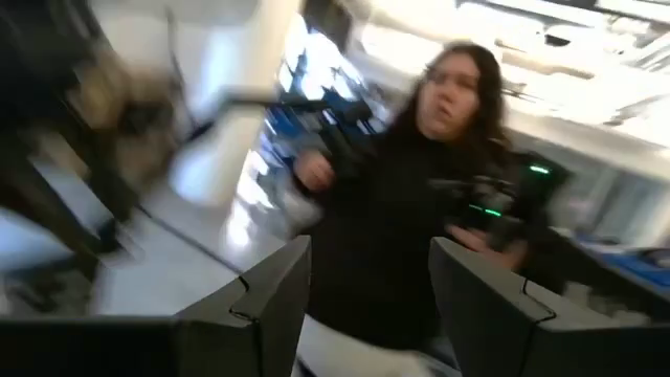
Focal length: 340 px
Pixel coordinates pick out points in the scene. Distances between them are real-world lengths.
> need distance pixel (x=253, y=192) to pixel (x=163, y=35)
166 centimetres.
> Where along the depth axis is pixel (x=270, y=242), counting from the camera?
326 centimetres.
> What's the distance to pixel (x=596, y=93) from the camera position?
327 centimetres.
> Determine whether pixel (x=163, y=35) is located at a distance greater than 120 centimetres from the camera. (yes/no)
Yes.
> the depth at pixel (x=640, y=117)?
322 centimetres.
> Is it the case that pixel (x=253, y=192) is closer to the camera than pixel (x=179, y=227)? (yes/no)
No.
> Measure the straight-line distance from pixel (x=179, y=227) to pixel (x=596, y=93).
410 centimetres.
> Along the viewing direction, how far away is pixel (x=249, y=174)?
362 centimetres.
